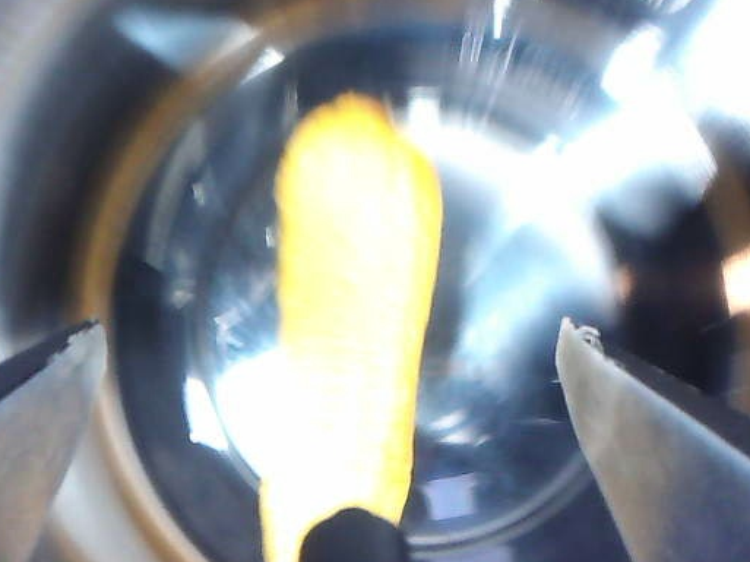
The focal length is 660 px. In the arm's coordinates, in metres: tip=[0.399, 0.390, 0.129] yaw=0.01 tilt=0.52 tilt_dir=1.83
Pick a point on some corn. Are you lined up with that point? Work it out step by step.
Corn: pixel (355, 318)
Where the gripper would land: (362, 330)
Gap right in the picture ≈ -0.002 m
Gap up in the picture ≈ 0.003 m
Picture right, in the arm's axes = (cos(yaw), sin(yaw)) = (cos(0.01), sin(0.01)) = (1.000, 0.010)
Picture up, in the arm's axes = (-sin(yaw), cos(yaw)) = (-0.010, 1.000)
Move = gap right × picture right + gap up × picture up = -0.002 × (1.000, 0.010) + 0.003 × (-0.010, 1.000) = (-0.002, 0.003) m
New position = tip + move = (0.399, 0.390) + (-0.002, 0.003) = (0.397, 0.393) m
Distance to move = √((-0.002)² + 0.003²) = 0.004 m
Lined up (within 0.02 m)? 0.004 < 0.02, so yes
